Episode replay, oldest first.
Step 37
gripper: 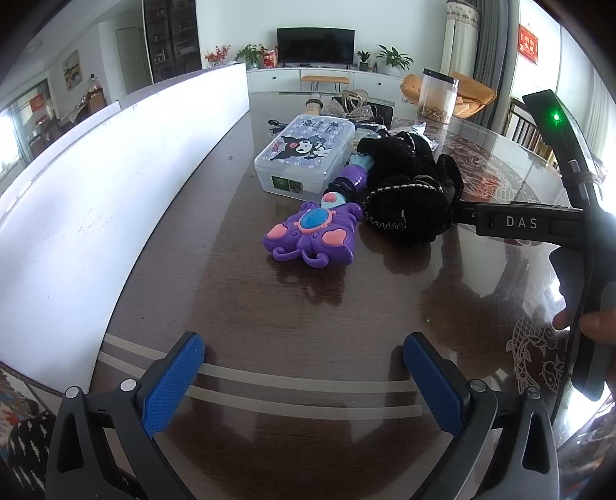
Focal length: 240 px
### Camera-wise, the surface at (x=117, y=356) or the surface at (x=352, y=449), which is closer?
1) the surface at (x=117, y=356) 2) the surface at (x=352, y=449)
2

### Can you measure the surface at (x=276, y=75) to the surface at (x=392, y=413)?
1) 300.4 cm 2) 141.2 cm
1

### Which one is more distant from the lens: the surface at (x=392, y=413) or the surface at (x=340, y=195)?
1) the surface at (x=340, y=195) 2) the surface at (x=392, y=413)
1

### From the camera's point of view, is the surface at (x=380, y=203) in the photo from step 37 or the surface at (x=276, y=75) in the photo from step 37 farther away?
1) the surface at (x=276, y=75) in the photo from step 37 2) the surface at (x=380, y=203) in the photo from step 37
1

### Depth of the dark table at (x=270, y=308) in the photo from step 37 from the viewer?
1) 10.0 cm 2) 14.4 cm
2

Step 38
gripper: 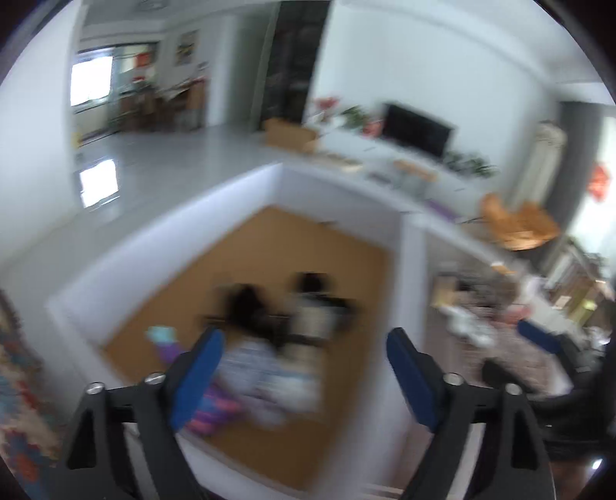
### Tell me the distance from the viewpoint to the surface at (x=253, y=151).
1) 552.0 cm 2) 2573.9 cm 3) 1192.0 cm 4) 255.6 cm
4

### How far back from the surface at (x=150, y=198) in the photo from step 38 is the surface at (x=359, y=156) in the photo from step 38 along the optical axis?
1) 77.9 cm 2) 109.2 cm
2

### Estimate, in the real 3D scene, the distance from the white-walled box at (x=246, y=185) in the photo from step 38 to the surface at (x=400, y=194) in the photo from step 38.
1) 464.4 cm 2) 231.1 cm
2

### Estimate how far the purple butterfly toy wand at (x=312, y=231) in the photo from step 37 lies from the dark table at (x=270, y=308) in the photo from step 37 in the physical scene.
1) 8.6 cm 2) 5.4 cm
2

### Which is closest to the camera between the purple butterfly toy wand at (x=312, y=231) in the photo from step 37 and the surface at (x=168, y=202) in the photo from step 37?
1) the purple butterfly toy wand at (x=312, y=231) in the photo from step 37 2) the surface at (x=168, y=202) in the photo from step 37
1

